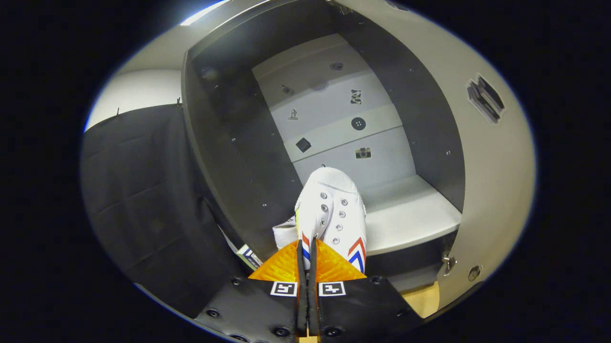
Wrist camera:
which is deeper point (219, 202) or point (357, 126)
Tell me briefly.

Point (357, 126).

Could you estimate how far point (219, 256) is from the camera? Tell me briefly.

Maybe 620mm.

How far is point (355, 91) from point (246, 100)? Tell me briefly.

Straight line: 291mm.

